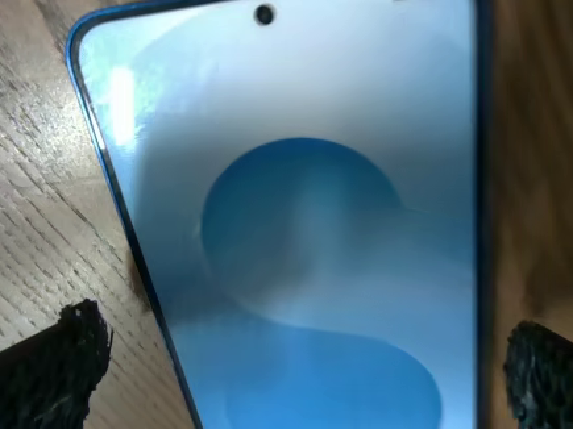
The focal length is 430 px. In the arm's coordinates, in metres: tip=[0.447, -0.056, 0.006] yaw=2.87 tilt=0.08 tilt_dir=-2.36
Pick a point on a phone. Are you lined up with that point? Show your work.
Phone: at (283, 100)
Spot straight below the gripper: (300, 318)
Gap right in the picture: about -0.004 m
Gap up in the picture: about 0.052 m
Picture right, in the arm's axes = (cos(yaw), sin(yaw)) = (cos(2.87), sin(2.87)) = (-0.963, 0.268)
Picture up, in the arm's axes = (-sin(yaw), cos(yaw)) = (-0.268, -0.963)
Move = gap right * picture right + gap up * picture up = -0.004 * (-0.963, 0.268) + 0.052 * (-0.268, -0.963) = (-0.010, -0.051) m
New position = tip + move = (0.447, -0.056) + (-0.010, -0.051) = (0.437, -0.107) m
Length of the move = sqrt((-0.010)^2 + (-0.051)^2) = 0.052 m
Lined up (within 0.02 m)? 0.052 >= 0.02, so no
